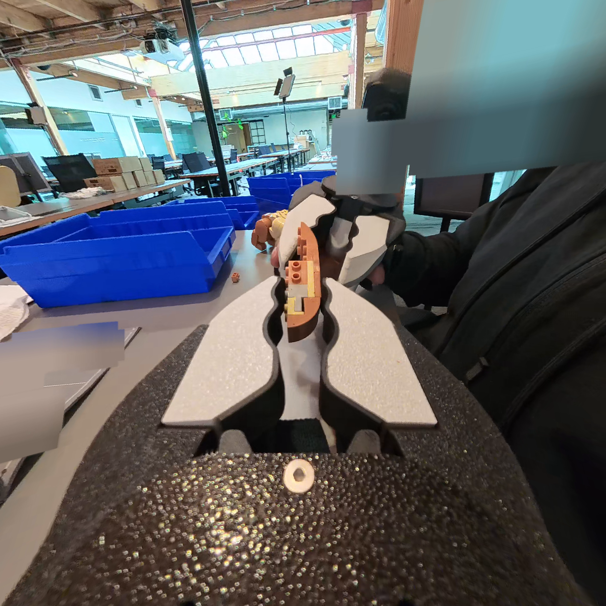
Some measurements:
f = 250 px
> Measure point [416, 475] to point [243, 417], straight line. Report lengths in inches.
1.6 in
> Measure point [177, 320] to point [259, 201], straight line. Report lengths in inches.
28.8 in
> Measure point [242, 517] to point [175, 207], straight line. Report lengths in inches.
22.7 in
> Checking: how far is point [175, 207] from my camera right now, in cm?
51.3 cm
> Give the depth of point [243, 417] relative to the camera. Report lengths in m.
0.065 m
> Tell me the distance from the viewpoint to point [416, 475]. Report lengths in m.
0.049 m
